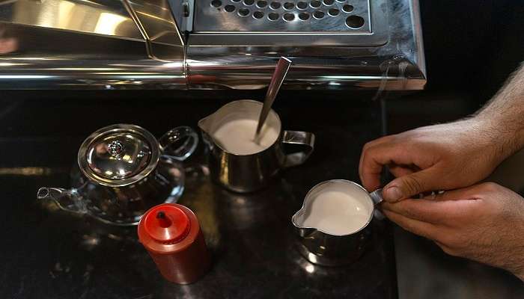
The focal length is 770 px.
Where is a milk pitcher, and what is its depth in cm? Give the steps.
Position in the image: (254, 162)
Edges: (206, 144), (311, 153)
Span in the image = √((311 - 206)² + (153 - 144)²) = 105 px
True span ≈ 12.1 cm
Distance = focal length × true span / span in the image = 770 × 12.1 / 105 = 88.7 cm
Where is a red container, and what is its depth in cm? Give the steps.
Position in the image: (174, 242)
Edges: (154, 206), (196, 279)
Span in the image = √((196 - 154)² + (279 - 206)²) = 84 px
True span ≈ 8.5 cm
Distance = focal length × true span / span in the image = 770 × 8.5 / 84 = 77.9 cm
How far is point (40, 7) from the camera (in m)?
0.793
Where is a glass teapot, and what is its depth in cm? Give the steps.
Position in the image: (125, 173)
Edges: (40, 199), (197, 143)
Span in the image = √((197 - 40)² + (199 - 143)²) = 167 px
True span ≈ 18.9 cm
Distance = focal length × true span / span in the image = 770 × 18.9 / 167 = 87.1 cm
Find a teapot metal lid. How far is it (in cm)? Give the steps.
Position in the image: (118, 155)
Edges: (78, 162), (159, 147)
Span in the image = √((159 - 78)² + (162 - 147)²) = 82 px
True span ≈ 9.0 cm
Distance = focal length × true span / span in the image = 770 × 9.0 / 82 = 84.5 cm
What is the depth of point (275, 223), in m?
0.906
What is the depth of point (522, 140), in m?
0.890
